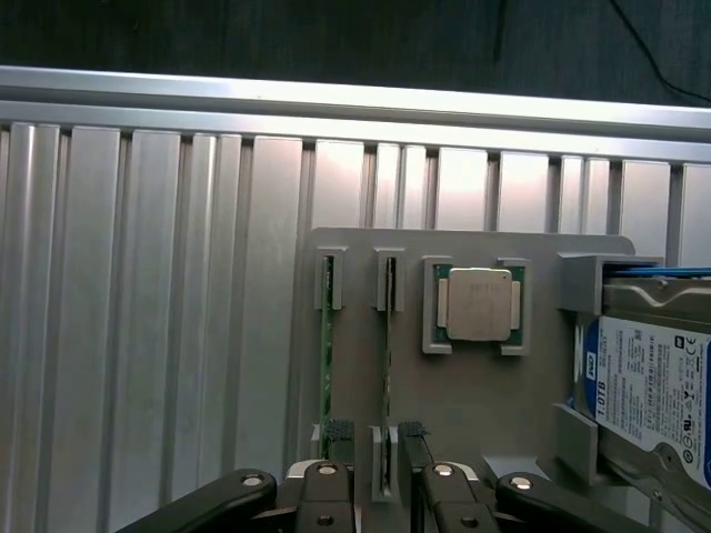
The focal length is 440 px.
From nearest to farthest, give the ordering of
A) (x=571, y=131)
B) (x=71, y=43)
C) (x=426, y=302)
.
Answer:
(x=426, y=302), (x=571, y=131), (x=71, y=43)

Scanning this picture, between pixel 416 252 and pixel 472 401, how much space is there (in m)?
0.100

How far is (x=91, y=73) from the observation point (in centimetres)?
27.9

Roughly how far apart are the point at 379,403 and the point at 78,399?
0.194 meters

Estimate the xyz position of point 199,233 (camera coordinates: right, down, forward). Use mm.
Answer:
(-100, -24, 281)

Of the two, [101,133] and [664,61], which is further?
[664,61]

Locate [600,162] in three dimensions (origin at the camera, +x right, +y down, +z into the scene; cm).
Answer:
(16.0, -7.1, 28.2)

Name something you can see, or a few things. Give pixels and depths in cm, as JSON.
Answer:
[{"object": "ram", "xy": [386, 355], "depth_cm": 26.9}, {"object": "chip", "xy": [478, 303], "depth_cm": 26.0}]

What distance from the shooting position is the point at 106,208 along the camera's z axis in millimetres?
280

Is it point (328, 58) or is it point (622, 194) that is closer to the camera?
point (622, 194)

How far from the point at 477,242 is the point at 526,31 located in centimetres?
113.1

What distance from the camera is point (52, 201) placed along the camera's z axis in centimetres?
28.1

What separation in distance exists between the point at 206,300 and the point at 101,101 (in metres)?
0.147

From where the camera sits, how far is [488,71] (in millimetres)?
1140

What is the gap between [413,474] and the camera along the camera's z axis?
113mm

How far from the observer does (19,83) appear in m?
0.279

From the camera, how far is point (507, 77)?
114.2 centimetres

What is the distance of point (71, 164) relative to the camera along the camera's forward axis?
0.921 ft
